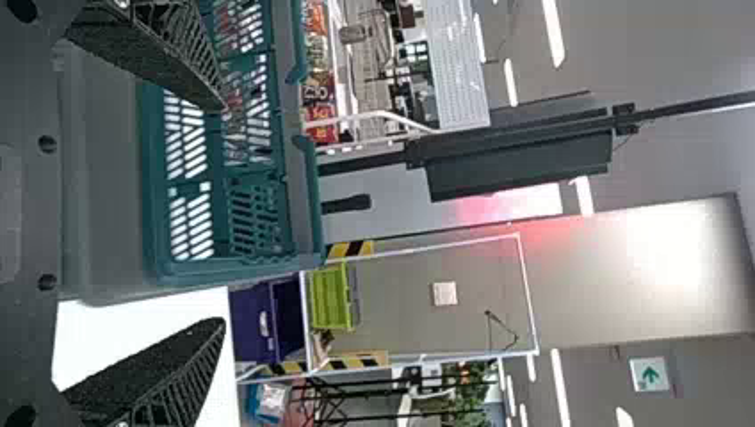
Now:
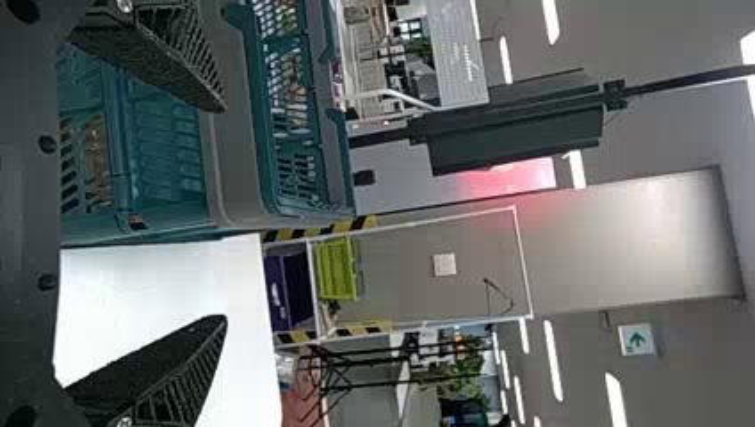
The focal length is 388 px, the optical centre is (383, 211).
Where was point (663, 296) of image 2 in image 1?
[678, 332]
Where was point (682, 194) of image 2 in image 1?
[696, 223]
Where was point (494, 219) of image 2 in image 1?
[496, 247]
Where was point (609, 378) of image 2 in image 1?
[621, 413]
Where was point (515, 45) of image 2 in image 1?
[520, 67]
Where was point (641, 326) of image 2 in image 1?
[655, 360]
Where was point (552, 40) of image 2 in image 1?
[557, 62]
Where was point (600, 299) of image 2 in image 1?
[609, 335]
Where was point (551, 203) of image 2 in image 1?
[556, 231]
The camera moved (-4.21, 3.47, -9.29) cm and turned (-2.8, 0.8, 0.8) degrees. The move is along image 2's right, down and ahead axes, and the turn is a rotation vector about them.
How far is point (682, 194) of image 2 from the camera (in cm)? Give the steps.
Same point in image 1: (696, 223)
Lens distortion: small
Corrected for the turn = (696, 223) rotated by (2.8, -0.8, -0.8) degrees = (687, 200)
Parallax in y = 200 - 194 = 6 px, too small to triangulate
Depth by eye: about 211.6 cm
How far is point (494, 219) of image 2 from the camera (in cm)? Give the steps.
Same point in image 1: (496, 247)
Lens distortion: small
Corrected for the turn = (496, 247) rotated by (2.8, -0.8, -0.8) degrees = (490, 226)
Parallax in y = 226 - 219 = 7 px, too small to triangulate
Depth by eye: about 227.3 cm
